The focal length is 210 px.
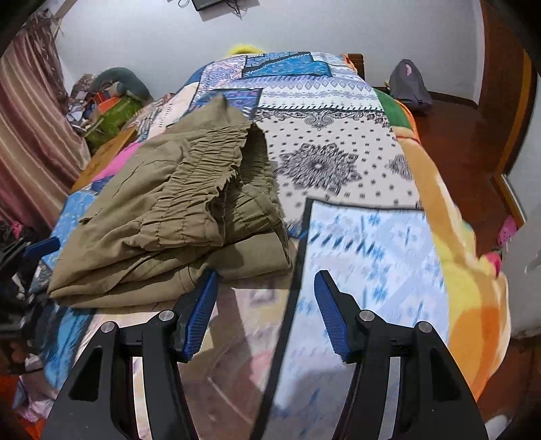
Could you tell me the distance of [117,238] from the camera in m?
0.119

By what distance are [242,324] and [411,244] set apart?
156mm

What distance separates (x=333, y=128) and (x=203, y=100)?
0.266 meters

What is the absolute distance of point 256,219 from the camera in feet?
0.414

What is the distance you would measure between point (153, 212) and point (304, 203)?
0.136 meters

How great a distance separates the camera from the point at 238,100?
34.7 centimetres

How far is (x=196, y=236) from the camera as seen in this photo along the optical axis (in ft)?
0.354

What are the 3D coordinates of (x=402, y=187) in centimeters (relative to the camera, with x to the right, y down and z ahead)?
(15.6, -4.3, 19.7)

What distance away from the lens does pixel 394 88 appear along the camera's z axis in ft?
3.318

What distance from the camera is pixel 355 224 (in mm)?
182

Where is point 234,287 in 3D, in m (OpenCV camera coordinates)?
(-0.020, 0.042, 0.136)

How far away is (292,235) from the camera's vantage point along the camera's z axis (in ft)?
0.564

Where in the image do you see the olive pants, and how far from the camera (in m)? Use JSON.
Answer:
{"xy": [176, 217], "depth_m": 0.114}

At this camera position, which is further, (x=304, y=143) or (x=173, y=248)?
(x=304, y=143)

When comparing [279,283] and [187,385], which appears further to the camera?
[279,283]

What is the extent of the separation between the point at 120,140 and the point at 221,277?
3.271ft

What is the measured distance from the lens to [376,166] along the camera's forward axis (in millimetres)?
224

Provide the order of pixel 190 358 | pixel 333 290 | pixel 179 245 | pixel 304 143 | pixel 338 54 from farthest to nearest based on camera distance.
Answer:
pixel 338 54 > pixel 304 143 > pixel 179 245 > pixel 333 290 > pixel 190 358
